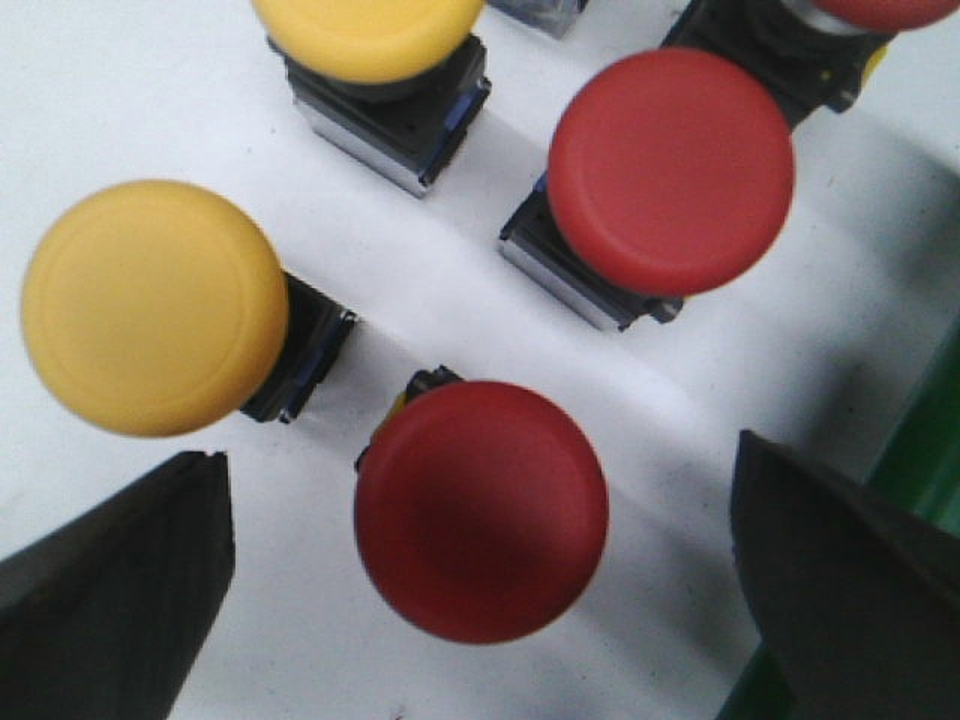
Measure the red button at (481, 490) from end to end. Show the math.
Physical size ≈ 3.7 cm
Edges: (481, 383), (481, 642)
Size in pixels = 642 - 383 = 259 px
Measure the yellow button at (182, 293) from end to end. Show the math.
Physical size ≈ 3.7 cm
Edges: (37, 366), (271, 249)
Size in pixels = √((271 - 37)² + (366 - 249)²) = 262 px
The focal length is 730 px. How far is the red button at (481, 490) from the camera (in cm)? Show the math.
Distance from the camera = focal length · physical size / size in pixels = 730 · 3.7 / 259 = 10.4 cm
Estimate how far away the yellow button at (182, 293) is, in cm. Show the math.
Distance from the camera = focal length · physical size / size in pixels = 730 · 3.7 / 262 = 10.3 cm
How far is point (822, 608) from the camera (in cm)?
8.5
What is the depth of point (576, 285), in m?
0.157
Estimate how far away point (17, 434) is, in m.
0.179
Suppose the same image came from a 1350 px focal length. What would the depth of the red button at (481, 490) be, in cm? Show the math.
Distance from the camera = focal length · physical size / size in pixels = 1350 · 3.7 / 259 = 19.3 cm
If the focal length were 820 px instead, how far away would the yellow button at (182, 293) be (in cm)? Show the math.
Distance from the camera = focal length · physical size / size in pixels = 820 · 3.7 / 262 = 11.6 cm
